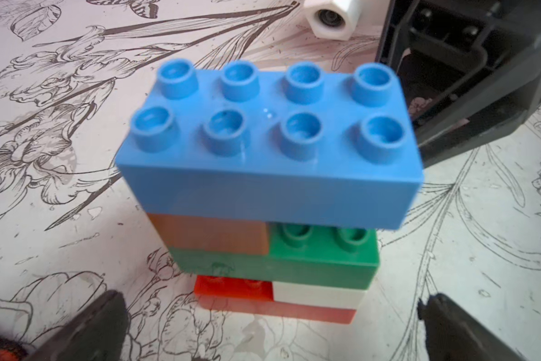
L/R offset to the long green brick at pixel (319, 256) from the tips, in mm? right: 12
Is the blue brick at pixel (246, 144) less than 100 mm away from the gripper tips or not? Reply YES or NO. YES
